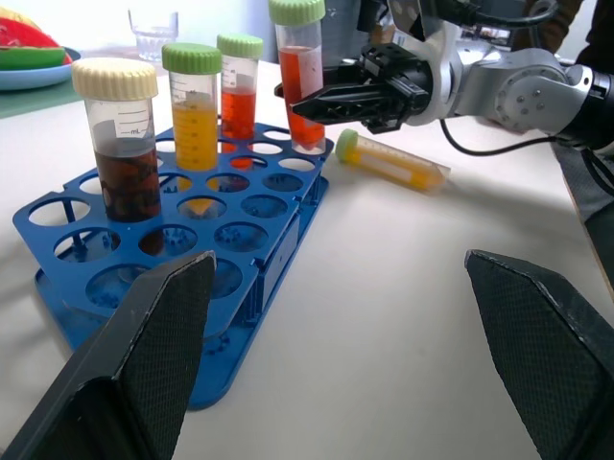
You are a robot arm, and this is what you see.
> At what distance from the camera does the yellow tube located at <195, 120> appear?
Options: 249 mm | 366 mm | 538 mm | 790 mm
249 mm
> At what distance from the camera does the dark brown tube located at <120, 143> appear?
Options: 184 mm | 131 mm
184 mm
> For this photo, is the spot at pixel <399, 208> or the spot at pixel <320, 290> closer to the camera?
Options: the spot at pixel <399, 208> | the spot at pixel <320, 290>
the spot at pixel <320, 290>
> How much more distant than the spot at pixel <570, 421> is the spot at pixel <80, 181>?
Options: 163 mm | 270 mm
163 mm
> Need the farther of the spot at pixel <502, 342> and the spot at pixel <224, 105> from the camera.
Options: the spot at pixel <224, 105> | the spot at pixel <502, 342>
the spot at pixel <224, 105>
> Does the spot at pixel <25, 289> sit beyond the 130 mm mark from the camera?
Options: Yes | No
Yes
